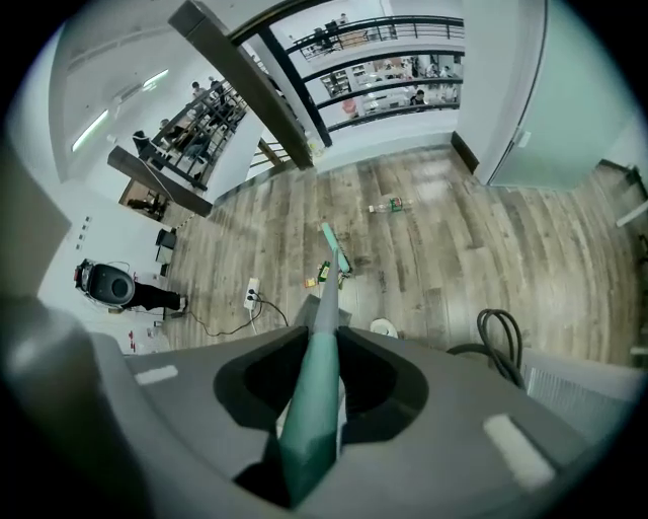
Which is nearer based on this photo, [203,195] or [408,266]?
[408,266]

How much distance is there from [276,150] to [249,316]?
151.55 inches

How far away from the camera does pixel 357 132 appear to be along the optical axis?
0.93 m

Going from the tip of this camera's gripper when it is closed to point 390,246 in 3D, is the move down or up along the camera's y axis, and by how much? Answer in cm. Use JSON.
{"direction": "up", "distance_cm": 9.1}

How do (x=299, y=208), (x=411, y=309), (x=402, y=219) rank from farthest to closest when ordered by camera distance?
1. (x=299, y=208)
2. (x=402, y=219)
3. (x=411, y=309)

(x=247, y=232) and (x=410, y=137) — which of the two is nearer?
(x=410, y=137)

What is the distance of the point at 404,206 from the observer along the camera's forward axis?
0.76m

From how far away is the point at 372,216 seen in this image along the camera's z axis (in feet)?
2.68

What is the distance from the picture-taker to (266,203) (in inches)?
47.12

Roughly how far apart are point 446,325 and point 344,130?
4.589ft

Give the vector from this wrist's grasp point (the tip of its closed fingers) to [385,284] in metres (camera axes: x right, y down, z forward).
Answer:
(0.296, 0.089, 0.586)

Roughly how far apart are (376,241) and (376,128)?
849 mm

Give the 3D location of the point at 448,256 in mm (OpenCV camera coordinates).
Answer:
(585, 12, 611)

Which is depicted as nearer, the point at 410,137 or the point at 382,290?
the point at 382,290

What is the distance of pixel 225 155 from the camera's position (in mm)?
1874

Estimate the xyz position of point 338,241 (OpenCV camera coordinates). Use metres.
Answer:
(0.080, -0.070, 0.848)

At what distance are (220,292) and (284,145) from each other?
4.078 ft

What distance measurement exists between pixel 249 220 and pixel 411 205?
3.963 ft

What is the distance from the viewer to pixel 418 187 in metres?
0.76

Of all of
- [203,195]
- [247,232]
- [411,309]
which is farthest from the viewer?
[203,195]

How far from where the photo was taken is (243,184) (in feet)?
4.81

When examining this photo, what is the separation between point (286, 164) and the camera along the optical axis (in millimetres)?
1267

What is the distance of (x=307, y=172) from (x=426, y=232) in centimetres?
94.6

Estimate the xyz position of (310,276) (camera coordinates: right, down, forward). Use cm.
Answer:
(-7.8, 12.3, 85.6)

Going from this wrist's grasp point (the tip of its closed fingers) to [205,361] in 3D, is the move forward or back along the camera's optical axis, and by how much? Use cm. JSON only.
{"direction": "back", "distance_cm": 5.9}

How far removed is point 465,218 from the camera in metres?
0.61

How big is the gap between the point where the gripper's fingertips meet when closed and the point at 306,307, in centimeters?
74.2
